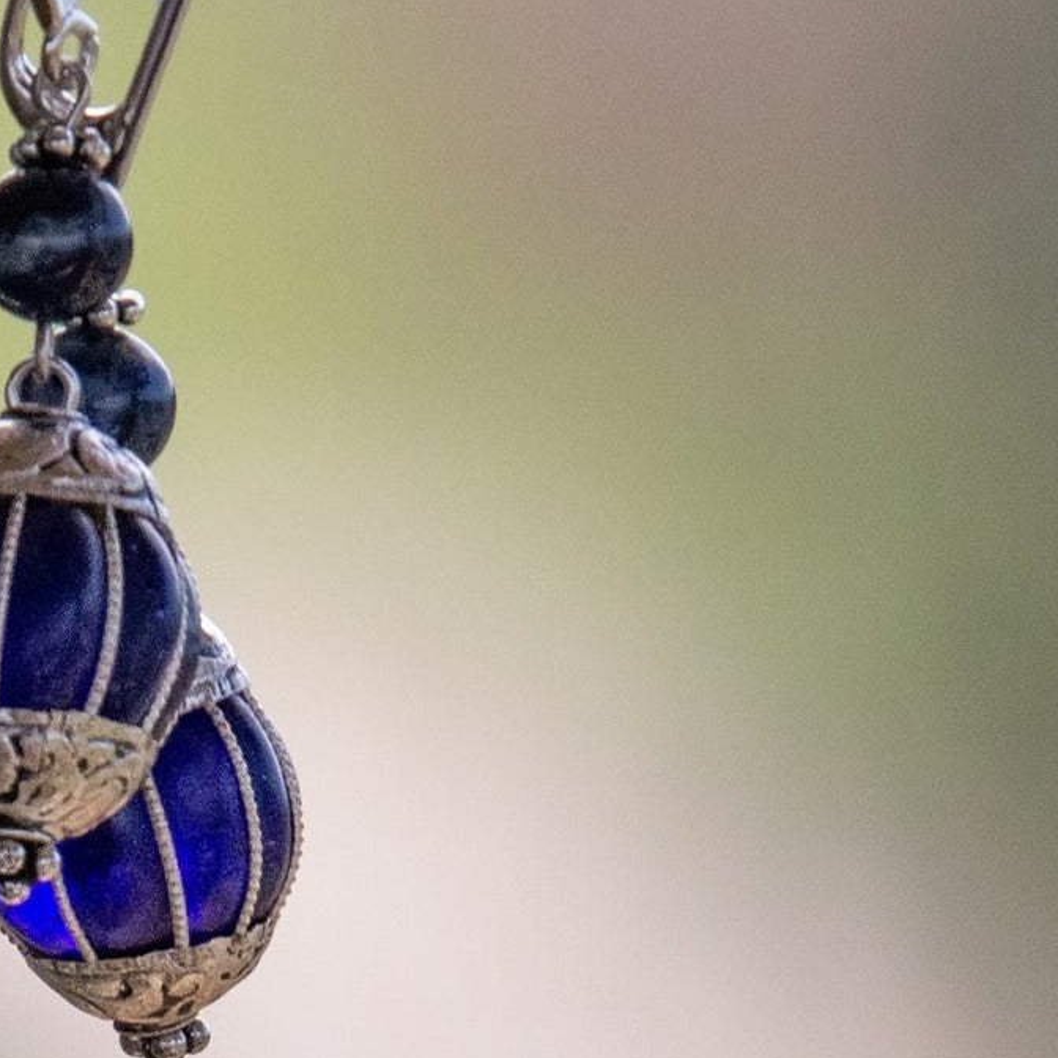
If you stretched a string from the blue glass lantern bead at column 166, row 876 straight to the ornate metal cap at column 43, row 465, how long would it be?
That's roughly 2.0 centimetres.

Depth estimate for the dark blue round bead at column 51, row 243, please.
I'd say 18.8 centimetres.

